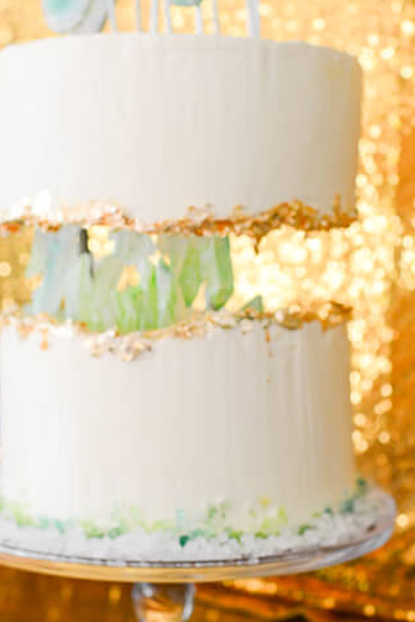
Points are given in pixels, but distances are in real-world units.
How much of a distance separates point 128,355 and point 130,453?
7cm

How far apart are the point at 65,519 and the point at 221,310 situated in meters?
0.20

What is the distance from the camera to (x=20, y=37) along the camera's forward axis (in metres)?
1.43

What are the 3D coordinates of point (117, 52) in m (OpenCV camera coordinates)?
(-0.06, -0.18, 0.80)

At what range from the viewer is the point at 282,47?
0.82 m

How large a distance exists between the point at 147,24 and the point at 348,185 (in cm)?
56

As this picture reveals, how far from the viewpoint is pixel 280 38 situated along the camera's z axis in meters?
1.23

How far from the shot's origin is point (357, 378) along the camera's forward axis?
1.20m

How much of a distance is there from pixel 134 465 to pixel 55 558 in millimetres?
88

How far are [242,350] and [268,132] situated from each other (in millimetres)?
159

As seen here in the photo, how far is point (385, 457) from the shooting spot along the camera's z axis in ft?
3.88

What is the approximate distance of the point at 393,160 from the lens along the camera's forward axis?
1.16 meters

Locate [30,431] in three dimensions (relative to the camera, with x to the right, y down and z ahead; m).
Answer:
(-0.14, 0.09, 0.87)

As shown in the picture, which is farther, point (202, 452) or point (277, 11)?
point (277, 11)

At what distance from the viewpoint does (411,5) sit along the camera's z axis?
114cm

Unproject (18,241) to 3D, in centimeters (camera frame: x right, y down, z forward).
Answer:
(-24, -9, 144)

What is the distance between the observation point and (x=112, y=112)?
31.7 inches

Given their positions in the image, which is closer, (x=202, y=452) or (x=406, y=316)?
(x=202, y=452)

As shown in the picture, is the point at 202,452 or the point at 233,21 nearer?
the point at 202,452

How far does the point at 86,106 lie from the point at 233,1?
19.6 inches

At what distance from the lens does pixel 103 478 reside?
0.83 meters
